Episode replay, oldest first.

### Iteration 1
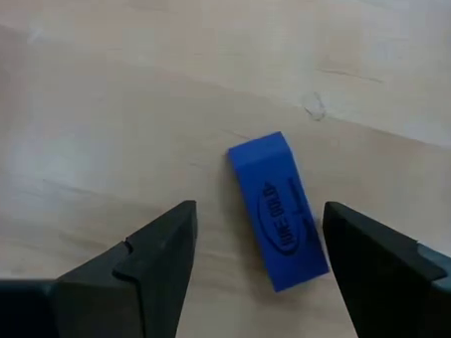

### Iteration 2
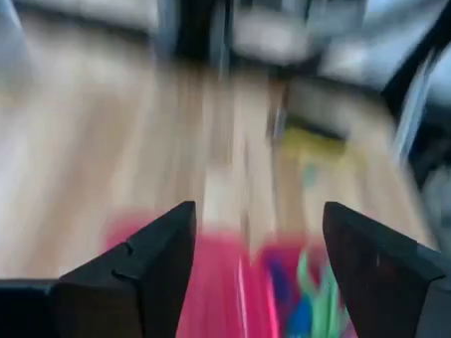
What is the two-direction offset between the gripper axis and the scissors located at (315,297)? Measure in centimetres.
Right by 7.5 centimeters, down by 20.2 centimeters.

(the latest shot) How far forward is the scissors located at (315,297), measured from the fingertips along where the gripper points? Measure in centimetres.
18.0 centimeters.

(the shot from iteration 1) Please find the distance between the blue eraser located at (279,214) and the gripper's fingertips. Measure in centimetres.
0.6 centimeters.

